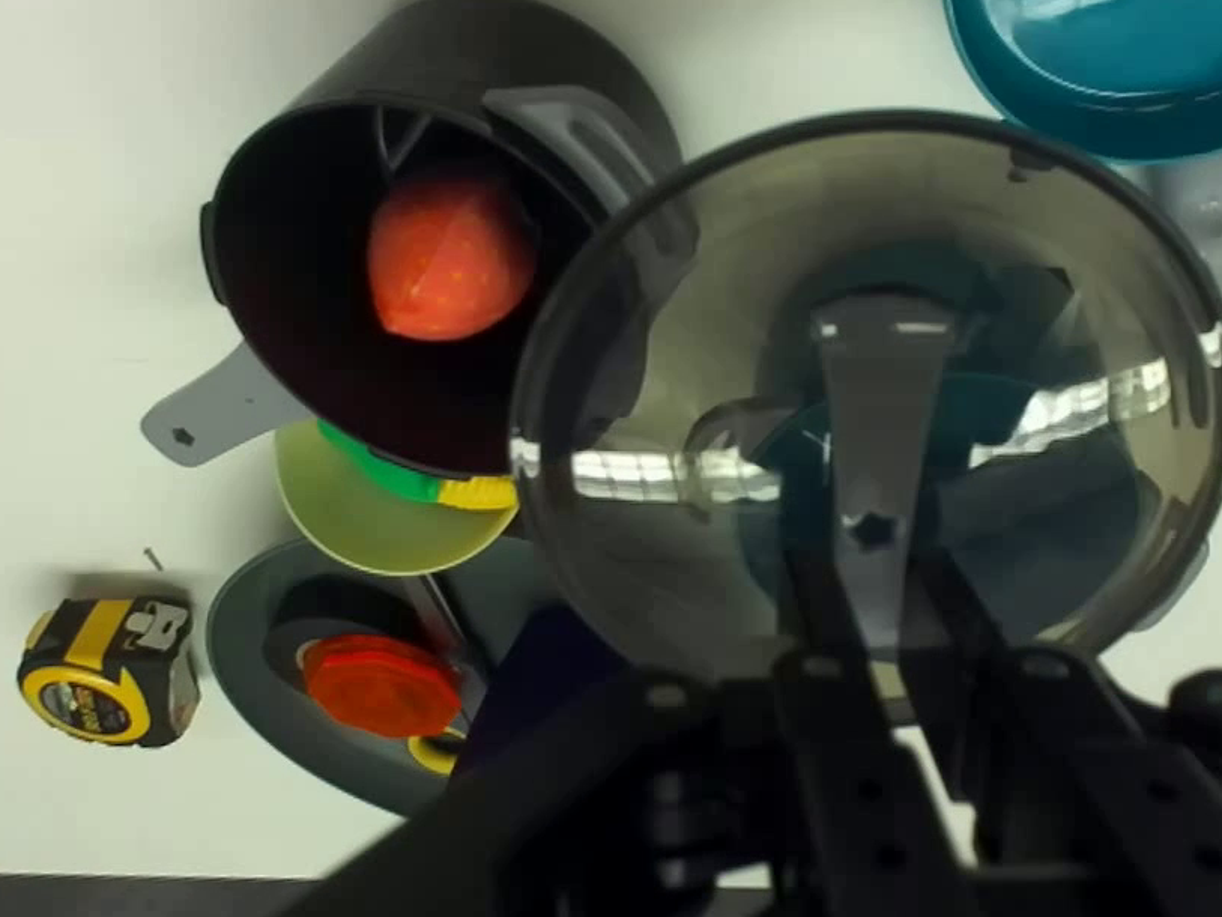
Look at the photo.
open gripper how much for the red toy at pixel (445, 254) in cm?

Probably around 4.9 cm.

Checking: how far is the red toy at pixel (445, 254) from my camera right now in cm?

30.4 cm from the camera.

